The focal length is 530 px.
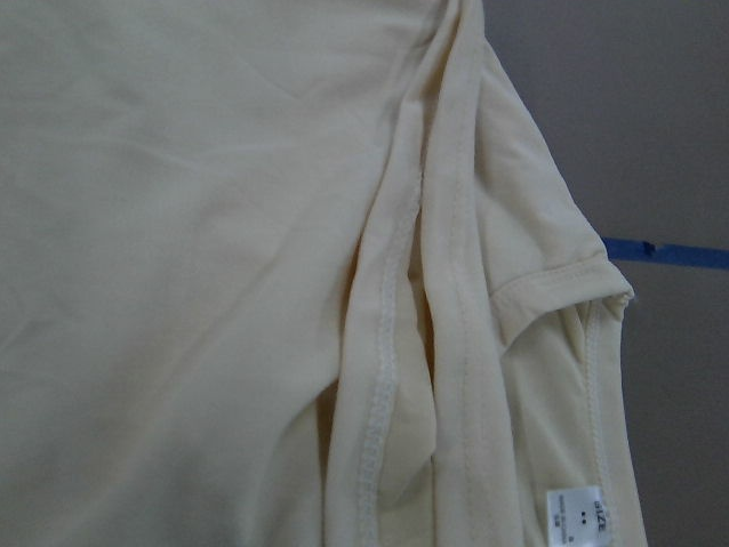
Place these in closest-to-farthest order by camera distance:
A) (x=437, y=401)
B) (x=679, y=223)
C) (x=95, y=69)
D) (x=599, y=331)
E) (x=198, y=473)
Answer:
(x=198, y=473) < (x=437, y=401) < (x=95, y=69) < (x=599, y=331) < (x=679, y=223)

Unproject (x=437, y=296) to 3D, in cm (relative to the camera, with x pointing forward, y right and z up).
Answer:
(19.0, 2.6, -0.8)

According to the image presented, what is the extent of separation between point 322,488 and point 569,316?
11.8cm

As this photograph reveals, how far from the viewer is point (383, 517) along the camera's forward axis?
166 millimetres

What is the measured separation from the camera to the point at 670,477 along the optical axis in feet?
0.684

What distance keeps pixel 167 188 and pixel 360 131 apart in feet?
0.263

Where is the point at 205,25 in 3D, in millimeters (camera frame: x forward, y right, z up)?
(216, -65, 102)

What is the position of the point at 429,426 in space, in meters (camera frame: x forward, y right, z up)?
(0.171, 0.021, -0.049)

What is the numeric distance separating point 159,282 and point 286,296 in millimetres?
43

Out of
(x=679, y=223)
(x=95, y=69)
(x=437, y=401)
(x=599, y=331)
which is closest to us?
(x=437, y=401)

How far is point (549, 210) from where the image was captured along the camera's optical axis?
228 mm

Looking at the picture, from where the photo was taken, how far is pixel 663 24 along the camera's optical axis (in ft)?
0.973

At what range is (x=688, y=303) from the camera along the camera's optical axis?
0.239 metres

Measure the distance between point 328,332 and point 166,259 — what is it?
61mm

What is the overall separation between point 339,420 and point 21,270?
11.3cm

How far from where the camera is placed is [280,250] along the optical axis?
0.624 feet

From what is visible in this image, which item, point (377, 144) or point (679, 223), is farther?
point (679, 223)

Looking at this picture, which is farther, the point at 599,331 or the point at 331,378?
the point at 599,331

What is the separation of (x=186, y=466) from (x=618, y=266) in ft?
0.632

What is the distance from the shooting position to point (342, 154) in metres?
0.213

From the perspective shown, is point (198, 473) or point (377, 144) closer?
point (198, 473)

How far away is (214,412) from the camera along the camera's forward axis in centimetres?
16.2

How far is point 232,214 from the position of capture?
0.192 m
